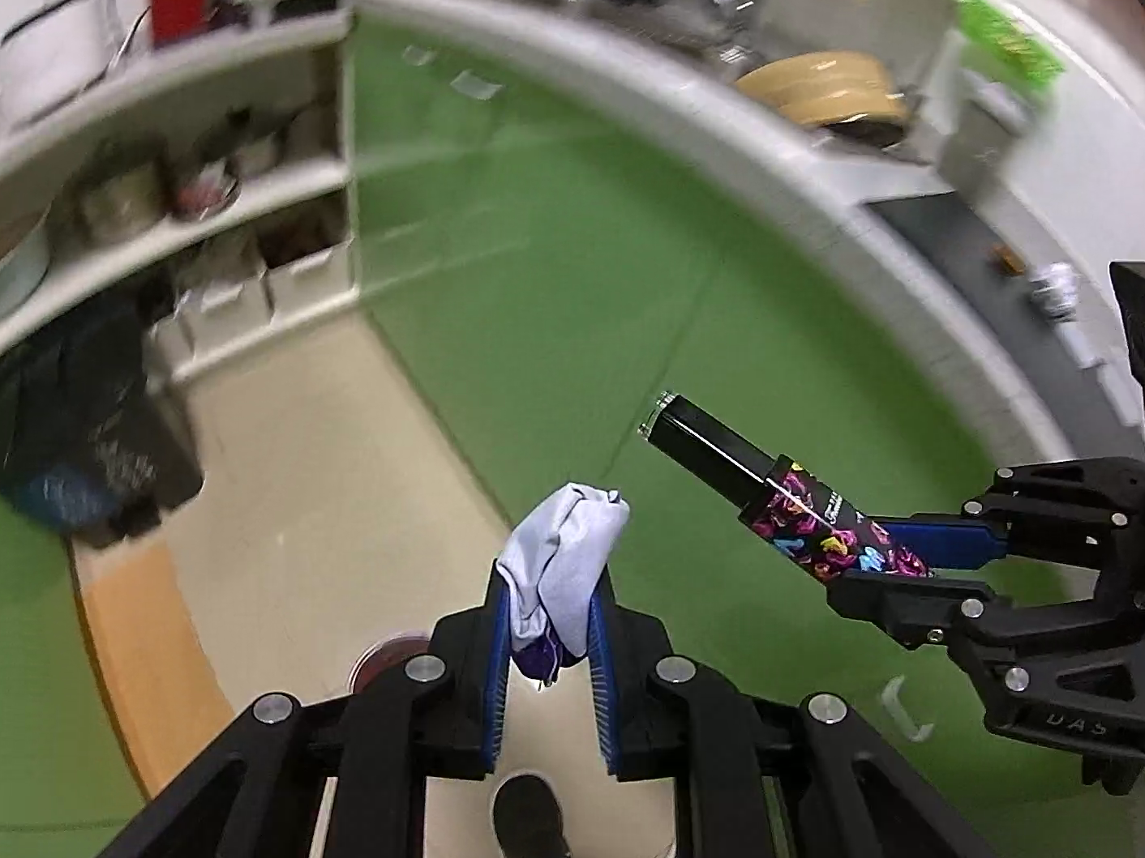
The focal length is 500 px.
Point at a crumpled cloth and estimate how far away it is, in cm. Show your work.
Location: (565, 552)
Endpoints: (520, 672), (579, 484)
Size in the image = sqrt((579 - 520)**2 + (672 - 484)**2) = 197 px
Physical size ~ 4.5 cm
Depth = focal length * physical size / size in the image = 500 * 4.5 / 197 = 11.4 cm
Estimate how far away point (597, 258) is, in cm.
40.7
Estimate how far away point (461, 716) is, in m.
0.069
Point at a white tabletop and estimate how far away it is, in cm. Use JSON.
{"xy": [707, 113], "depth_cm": 24.7}
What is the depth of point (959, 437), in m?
0.201
